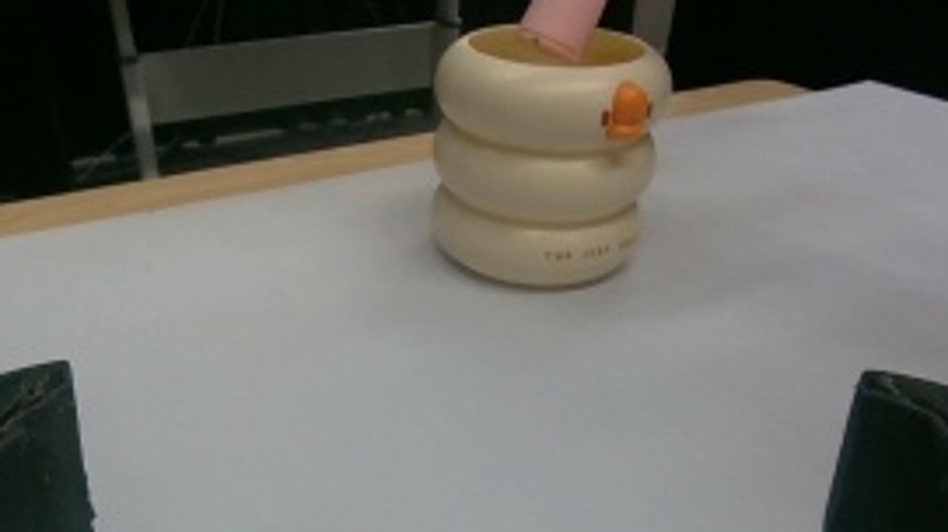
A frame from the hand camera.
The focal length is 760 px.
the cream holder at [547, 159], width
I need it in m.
about 0.096m
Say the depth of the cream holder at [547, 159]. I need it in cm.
about 32.0cm
